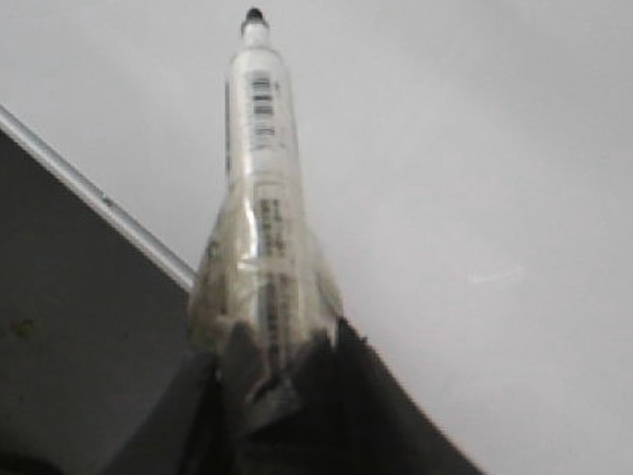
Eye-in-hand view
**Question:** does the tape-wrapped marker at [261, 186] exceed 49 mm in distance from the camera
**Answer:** Yes.

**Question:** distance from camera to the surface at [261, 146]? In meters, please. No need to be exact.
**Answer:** 0.14 m.

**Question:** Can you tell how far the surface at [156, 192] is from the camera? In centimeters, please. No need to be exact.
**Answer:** 45 cm.

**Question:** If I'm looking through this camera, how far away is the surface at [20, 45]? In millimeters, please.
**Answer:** 465 mm.

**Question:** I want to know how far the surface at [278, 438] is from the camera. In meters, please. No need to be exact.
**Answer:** 0.09 m.

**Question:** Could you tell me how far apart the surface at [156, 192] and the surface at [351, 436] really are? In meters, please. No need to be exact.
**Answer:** 0.38 m.

